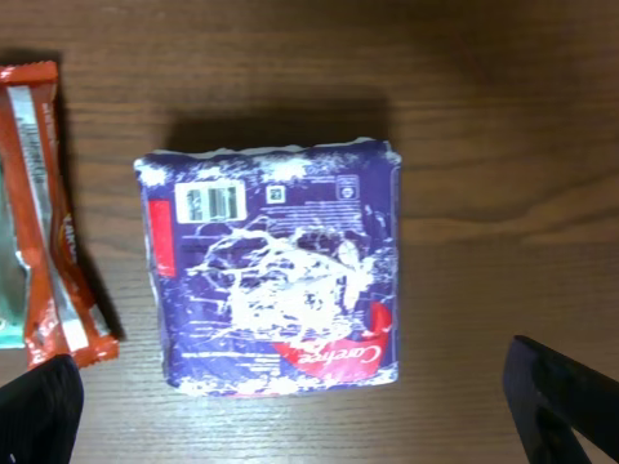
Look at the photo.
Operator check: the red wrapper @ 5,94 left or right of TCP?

Easy: left.

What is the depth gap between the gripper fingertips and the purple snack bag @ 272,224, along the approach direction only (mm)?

104 millimeters or so.

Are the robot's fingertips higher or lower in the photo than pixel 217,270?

The robot's fingertips are lower in the photo.

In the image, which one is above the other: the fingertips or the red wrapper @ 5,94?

In the image, the red wrapper @ 5,94 is above the fingertips.

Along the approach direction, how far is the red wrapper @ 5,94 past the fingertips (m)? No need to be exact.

Something like 0.15 meters.

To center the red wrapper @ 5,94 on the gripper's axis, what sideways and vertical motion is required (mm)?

It's 143 millimeters left and 46 millimeters up in the gripper's frame.

